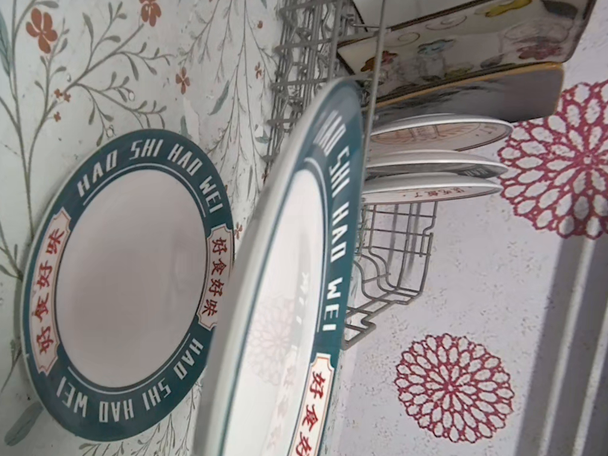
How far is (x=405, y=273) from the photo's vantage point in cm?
78.6

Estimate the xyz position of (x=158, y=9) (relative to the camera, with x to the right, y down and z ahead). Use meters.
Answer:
(-0.089, -0.125, 0.238)

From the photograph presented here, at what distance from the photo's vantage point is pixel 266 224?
79mm

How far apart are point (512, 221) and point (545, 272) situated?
0.08 metres

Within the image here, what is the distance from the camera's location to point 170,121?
258 mm

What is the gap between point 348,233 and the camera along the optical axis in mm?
211

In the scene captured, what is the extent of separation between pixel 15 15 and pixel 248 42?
203 mm

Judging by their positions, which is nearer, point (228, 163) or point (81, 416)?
point (81, 416)

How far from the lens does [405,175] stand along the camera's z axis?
0.47 m

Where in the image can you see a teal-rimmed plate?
(282, 313)

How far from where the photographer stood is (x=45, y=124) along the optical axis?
6.82 inches

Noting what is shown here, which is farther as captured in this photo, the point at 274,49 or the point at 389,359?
the point at 389,359

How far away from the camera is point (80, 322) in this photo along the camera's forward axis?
0.641 ft

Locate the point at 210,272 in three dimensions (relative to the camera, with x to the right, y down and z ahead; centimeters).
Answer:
(-7.3, 3.2, 30.2)

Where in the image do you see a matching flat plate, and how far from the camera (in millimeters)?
(127, 281), 228 millimeters

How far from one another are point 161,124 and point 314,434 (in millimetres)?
194

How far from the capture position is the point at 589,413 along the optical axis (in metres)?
0.70

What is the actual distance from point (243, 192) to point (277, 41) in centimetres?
13.4

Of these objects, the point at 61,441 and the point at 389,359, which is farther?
the point at 389,359
